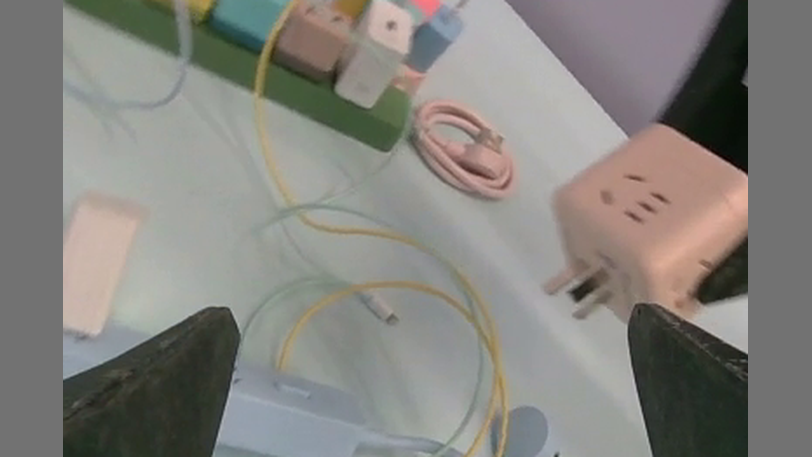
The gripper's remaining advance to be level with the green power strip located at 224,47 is 31.7 cm.
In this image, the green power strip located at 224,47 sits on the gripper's left.
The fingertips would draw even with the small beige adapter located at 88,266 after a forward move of 10.0 cm.
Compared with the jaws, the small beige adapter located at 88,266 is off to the left.
